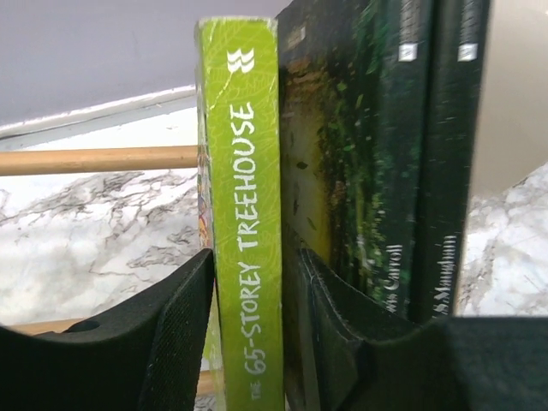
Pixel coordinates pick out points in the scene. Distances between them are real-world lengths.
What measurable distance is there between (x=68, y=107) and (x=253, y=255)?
1.232ft

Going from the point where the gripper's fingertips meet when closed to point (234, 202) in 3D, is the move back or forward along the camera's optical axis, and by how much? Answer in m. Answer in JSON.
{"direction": "back", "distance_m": 0.025}

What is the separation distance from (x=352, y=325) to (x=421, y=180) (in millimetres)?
53

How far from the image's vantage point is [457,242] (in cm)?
11.0

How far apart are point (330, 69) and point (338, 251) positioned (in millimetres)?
64

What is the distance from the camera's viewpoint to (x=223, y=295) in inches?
5.13

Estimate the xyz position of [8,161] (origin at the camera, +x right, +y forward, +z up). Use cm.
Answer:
(-16.1, 22.2, 2.7)

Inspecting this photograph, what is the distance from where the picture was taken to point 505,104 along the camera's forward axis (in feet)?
0.85

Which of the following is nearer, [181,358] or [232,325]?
[181,358]

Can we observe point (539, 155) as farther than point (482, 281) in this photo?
No

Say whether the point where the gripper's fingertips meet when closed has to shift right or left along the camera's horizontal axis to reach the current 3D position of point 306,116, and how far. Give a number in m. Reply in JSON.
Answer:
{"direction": "right", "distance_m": 0.022}

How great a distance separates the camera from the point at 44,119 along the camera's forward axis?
40.0 cm

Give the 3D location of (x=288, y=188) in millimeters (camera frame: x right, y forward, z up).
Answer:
(7, 192, 9)

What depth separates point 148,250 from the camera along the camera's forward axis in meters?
0.33

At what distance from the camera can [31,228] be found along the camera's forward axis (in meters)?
0.33

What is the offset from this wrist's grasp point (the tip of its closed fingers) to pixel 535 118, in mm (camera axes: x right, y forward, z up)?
(188, 105, 80)

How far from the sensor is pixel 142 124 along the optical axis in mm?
411

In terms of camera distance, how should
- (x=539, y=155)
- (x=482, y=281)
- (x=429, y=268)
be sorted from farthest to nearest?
(x=482, y=281) > (x=539, y=155) > (x=429, y=268)

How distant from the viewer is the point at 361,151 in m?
0.11

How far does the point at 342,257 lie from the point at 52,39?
14.09 inches

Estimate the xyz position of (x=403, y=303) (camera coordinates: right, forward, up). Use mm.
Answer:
(40, 113, -30)

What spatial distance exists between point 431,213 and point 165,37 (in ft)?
1.22

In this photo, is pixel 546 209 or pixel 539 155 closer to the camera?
pixel 539 155

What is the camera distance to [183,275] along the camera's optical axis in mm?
109

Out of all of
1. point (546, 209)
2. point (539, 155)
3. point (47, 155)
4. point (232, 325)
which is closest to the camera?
point (232, 325)

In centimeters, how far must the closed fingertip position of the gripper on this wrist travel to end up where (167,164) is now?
11.8

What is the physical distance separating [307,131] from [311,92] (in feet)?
0.05
